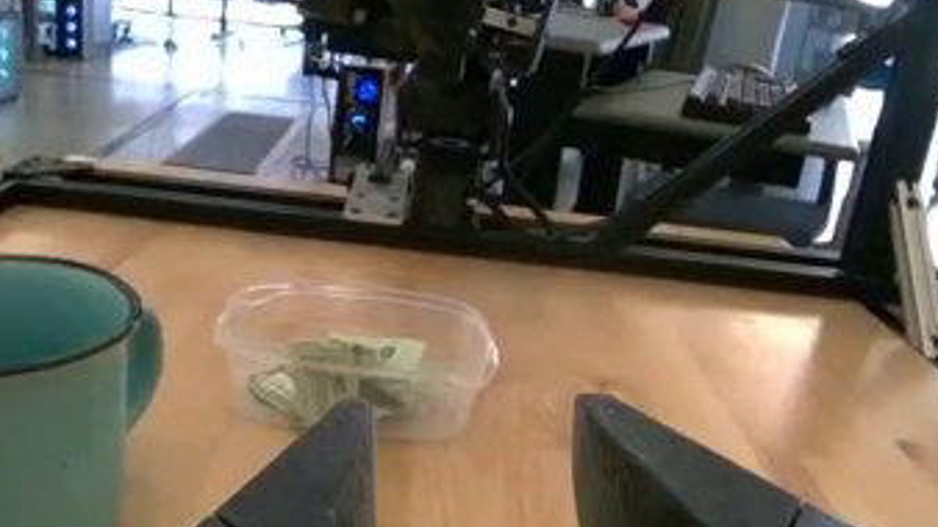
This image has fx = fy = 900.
Left or right of the gripper: the teal mug?
Answer:
Left.
What is the depth gap between the gripper fingertips and the teal mug, along the approach direction only?
Answer:
Approx. 6.8 inches.
